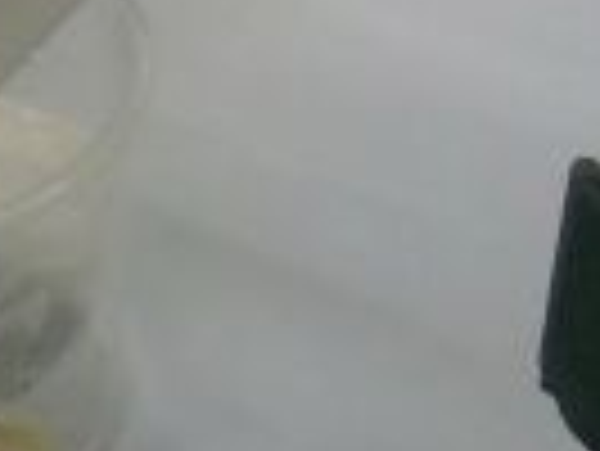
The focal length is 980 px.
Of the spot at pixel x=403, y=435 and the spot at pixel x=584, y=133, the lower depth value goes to the spot at pixel x=403, y=435.
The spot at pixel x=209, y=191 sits 9.8 inches from the camera.
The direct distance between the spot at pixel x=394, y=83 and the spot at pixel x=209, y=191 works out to 2.6 inches.
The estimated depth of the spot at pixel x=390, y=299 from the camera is 9.2 inches.
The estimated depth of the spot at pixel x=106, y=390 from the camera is 7.6 inches.
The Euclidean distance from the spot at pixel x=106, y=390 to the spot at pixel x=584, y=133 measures 5.8 inches.
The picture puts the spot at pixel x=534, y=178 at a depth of 10.2 inches.
